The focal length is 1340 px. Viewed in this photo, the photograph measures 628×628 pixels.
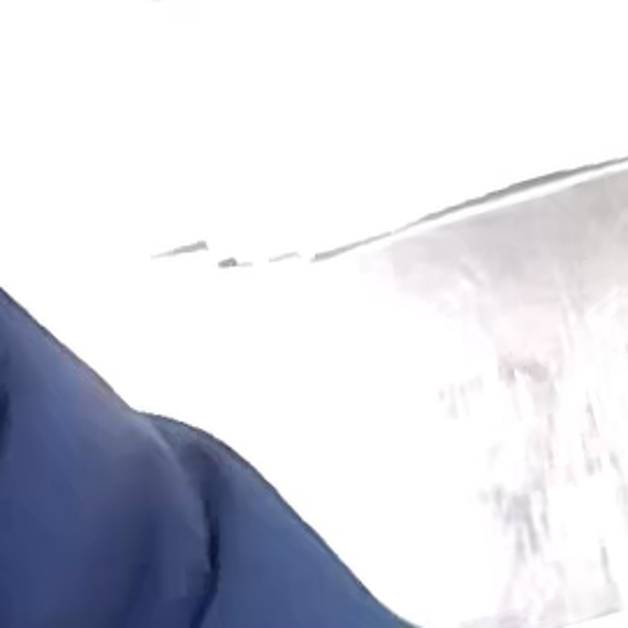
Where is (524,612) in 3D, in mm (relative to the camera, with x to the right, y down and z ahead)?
(85, 121, 537)

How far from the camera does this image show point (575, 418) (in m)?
0.609

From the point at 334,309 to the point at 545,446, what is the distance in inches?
5.27

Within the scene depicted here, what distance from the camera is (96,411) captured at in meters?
0.272

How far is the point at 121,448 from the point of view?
266 millimetres

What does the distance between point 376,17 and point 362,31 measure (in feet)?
0.093

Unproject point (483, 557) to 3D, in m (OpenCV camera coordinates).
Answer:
(0.071, 0.102, 0.558)

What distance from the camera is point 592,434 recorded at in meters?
0.600

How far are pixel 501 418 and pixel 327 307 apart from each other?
0.113 meters

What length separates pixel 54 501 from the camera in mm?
251

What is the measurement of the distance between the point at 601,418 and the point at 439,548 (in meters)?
0.101

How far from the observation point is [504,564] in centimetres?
55.4

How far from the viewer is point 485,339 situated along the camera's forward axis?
0.633 meters

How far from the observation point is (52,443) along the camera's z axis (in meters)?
0.259

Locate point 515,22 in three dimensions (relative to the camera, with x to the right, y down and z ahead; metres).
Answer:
(0.138, -0.200, 0.903)

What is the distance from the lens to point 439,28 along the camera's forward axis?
0.913m
